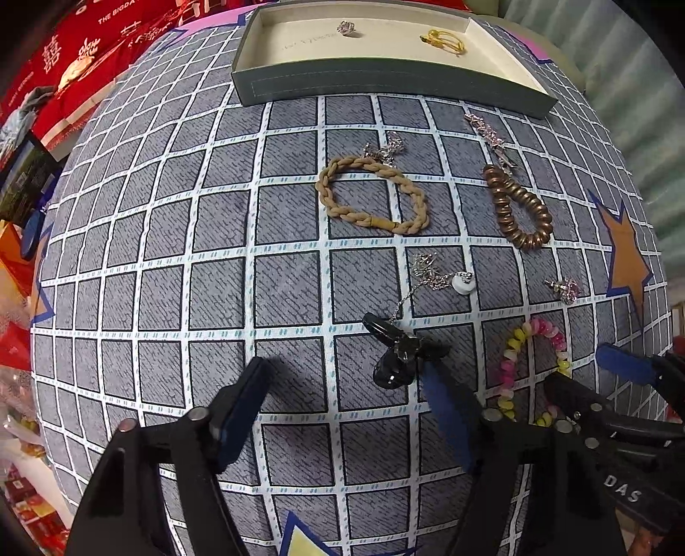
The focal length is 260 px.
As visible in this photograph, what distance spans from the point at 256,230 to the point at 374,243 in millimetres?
63

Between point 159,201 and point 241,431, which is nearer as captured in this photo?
point 241,431

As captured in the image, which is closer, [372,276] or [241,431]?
[241,431]

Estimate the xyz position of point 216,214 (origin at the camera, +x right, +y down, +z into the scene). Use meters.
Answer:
(-0.074, -0.045, 0.134)

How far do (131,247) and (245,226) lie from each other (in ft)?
0.281

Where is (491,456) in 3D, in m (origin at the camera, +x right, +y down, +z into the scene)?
(0.040, 0.045, 0.054)

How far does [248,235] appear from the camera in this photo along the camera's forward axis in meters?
0.133

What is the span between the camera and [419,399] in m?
0.120

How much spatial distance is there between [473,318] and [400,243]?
56 millimetres

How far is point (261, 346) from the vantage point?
4.81 inches

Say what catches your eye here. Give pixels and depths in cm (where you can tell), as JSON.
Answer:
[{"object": "black hair clip", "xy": [395, 355], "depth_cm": 11.5}, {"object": "white pendant", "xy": [463, 282], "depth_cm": 12.5}, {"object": "grey tray", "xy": [385, 81], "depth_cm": 14.8}, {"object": "tan braided bracelet", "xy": [372, 195]}, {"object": "bronze spiral hair tie", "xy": [518, 210]}]

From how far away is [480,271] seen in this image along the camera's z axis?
0.440ft

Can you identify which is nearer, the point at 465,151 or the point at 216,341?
the point at 216,341

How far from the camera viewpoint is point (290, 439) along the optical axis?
4.48 inches

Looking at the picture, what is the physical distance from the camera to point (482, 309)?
130 mm

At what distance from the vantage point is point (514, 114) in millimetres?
168

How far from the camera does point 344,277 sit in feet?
0.427

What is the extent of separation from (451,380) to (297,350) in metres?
0.071
